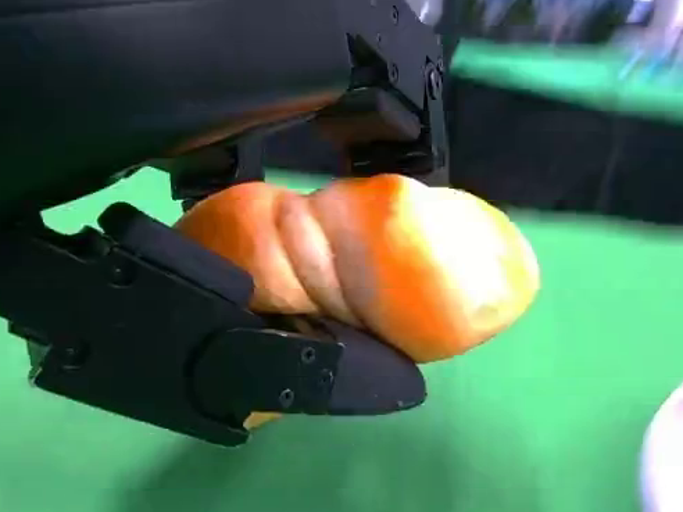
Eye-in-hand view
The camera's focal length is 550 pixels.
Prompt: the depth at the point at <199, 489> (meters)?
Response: 0.172

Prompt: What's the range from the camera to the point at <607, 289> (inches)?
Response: 12.5

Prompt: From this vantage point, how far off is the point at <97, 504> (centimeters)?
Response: 16.6

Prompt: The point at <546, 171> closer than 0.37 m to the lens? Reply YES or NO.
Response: NO

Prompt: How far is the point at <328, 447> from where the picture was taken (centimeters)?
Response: 19.1

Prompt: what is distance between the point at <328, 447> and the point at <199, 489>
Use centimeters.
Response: 4.4

